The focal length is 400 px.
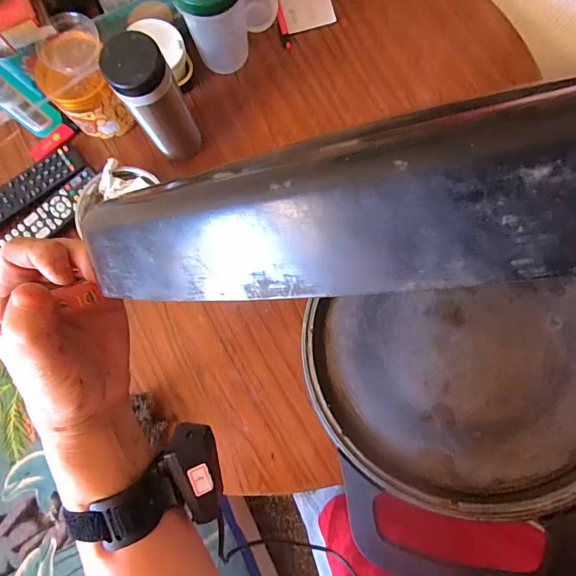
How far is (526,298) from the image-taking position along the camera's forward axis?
423 millimetres

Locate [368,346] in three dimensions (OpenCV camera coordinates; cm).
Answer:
(9.7, 7.1, 47.8)

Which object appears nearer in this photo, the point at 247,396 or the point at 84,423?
the point at 84,423

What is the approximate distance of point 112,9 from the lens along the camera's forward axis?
0.51 meters

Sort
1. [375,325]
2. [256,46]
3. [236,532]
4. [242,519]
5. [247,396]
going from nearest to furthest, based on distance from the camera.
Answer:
1. [375,325]
2. [247,396]
3. [256,46]
4. [236,532]
5. [242,519]

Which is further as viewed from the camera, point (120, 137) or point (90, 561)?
point (120, 137)

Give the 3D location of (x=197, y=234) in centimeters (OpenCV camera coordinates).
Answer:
(-4.3, -2.6, 18.9)

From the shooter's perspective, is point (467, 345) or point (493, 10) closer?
point (467, 345)

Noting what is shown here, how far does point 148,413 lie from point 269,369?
0.16m

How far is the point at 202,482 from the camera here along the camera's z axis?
0.928ft

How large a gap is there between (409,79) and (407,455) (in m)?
0.51

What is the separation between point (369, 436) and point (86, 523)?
290 millimetres

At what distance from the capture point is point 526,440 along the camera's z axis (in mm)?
399

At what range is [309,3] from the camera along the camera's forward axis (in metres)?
0.59

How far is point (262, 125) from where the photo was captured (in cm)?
58.0

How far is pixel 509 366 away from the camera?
0.42 m

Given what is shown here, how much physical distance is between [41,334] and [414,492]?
1.232 ft

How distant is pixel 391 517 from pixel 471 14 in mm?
743

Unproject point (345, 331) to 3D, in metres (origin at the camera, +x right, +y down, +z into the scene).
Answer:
(0.071, 0.054, 0.492)

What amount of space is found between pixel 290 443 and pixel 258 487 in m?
0.07

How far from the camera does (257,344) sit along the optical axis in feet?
1.76

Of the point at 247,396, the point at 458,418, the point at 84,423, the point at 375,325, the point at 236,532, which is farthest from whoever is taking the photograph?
the point at 236,532

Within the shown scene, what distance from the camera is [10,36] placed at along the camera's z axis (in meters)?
0.49
